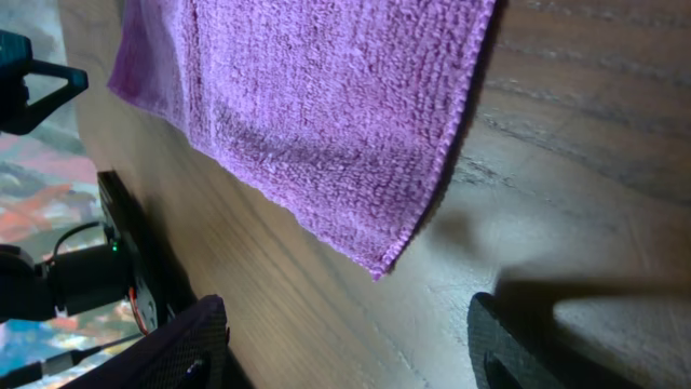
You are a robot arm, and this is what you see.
Is the purple cloth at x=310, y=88 right of the gripper or left of it?
Left.
Along the approach direction, how far is the purple cloth past the fingertips (mm)?
Approx. 63 mm.
How far above or below the gripper's pointing line does the purple cloth sit in the in-hand camera (mm)?
52 mm up.
